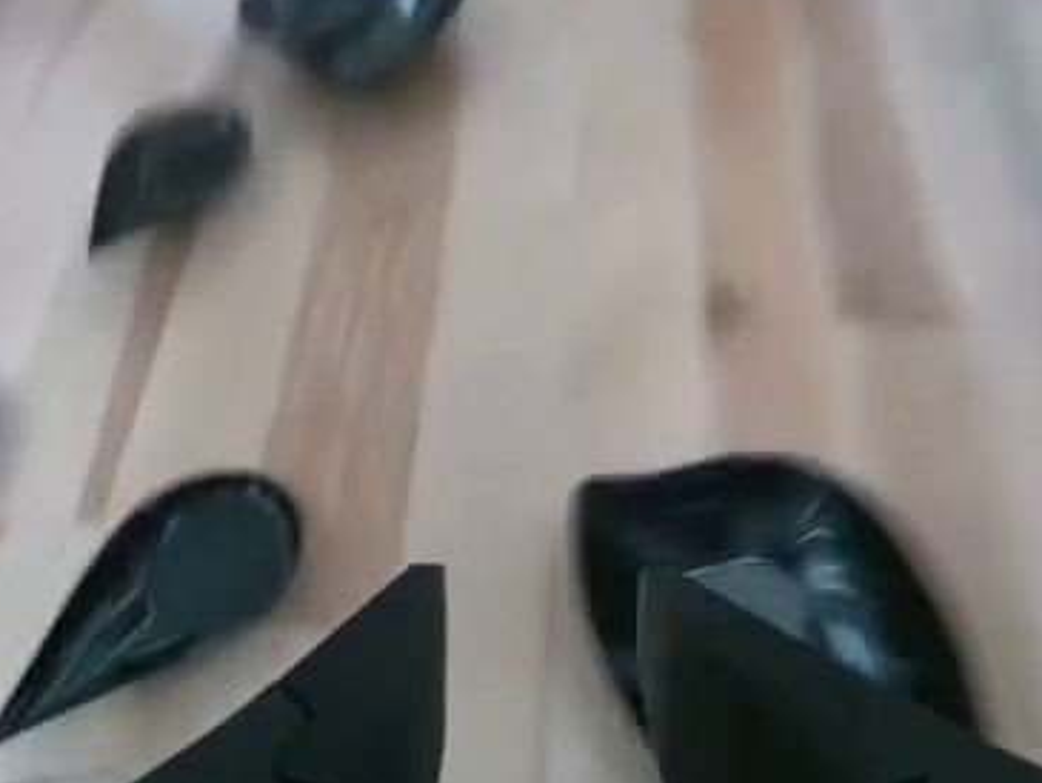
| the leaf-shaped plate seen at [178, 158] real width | 5 centimetres |
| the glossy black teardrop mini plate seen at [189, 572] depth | 25 centimetres |
